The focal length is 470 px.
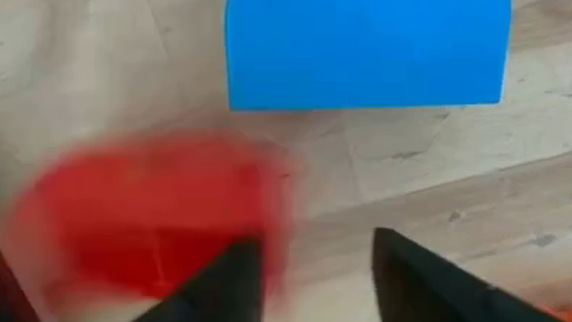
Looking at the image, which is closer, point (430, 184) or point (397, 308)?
point (397, 308)

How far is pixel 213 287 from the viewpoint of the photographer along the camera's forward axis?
2.92 inches

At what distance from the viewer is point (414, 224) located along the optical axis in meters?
0.167

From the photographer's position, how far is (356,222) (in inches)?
6.64

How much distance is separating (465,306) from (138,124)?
123mm

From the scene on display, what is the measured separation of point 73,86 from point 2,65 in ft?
0.075

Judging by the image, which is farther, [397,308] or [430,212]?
[430,212]

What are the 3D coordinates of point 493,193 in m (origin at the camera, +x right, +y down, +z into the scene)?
(0.070, 0.011, 0.160)

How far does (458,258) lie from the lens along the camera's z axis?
0.559ft

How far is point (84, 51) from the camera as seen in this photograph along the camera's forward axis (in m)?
0.152

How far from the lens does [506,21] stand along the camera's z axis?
10.8 centimetres

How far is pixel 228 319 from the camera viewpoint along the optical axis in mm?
66

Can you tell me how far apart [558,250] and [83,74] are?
6.86 inches

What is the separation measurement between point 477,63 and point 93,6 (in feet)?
0.379

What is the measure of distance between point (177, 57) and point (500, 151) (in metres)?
0.109

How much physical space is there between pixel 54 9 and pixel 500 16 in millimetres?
131

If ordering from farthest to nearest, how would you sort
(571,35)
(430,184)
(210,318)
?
(430,184), (571,35), (210,318)

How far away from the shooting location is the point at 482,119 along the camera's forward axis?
15.1cm

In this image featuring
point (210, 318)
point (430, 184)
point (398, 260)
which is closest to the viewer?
point (210, 318)

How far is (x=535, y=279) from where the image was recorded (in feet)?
0.561

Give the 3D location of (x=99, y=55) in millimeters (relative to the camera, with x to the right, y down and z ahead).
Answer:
(-62, -35, 153)

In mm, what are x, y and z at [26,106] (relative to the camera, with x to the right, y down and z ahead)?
(-87, -18, 154)

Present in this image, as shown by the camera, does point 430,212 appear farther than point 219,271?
Yes
